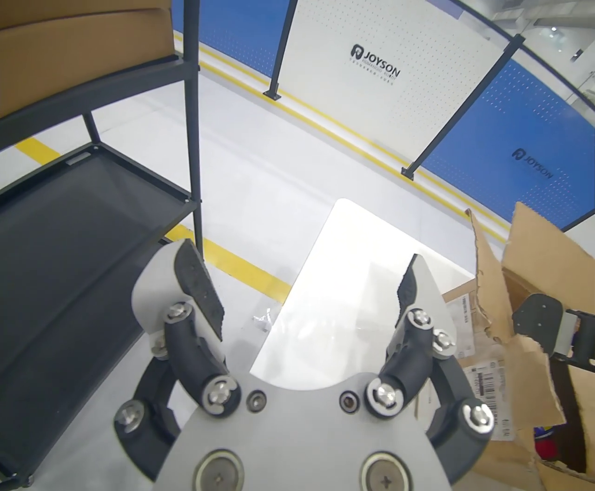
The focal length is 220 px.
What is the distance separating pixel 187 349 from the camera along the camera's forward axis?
66 millimetres

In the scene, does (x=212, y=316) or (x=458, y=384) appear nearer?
(x=458, y=384)

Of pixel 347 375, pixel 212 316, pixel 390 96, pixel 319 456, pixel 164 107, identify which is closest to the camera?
pixel 319 456

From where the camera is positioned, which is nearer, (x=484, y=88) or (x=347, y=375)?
(x=347, y=375)

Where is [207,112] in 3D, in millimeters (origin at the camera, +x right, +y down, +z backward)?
(-690, -944, -1540)

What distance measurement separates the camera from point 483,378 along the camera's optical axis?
245 mm

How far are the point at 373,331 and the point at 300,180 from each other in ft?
4.23

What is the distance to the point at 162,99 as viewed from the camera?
55.89 inches

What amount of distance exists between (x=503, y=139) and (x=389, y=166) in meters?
0.88

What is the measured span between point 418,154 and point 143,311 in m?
2.40

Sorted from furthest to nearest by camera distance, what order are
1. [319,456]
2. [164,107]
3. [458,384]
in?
1. [164,107]
2. [458,384]
3. [319,456]

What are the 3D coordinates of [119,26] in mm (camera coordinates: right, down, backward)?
(-220, -260, -235)

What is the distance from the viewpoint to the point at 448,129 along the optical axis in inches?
68.94

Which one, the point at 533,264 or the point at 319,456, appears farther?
the point at 533,264

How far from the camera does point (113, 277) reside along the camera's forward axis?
1.531ft

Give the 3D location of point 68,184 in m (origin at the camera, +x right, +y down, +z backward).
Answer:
(-0.590, -0.151, -0.518)

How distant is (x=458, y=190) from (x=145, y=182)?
8.065 ft

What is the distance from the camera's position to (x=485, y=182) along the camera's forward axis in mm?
1938

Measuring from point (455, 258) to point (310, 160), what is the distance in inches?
51.93

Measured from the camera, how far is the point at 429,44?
1422mm

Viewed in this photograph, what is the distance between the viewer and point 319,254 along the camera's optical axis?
16.38 inches

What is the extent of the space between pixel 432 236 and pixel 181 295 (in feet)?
6.30

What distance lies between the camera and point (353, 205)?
21.18 inches
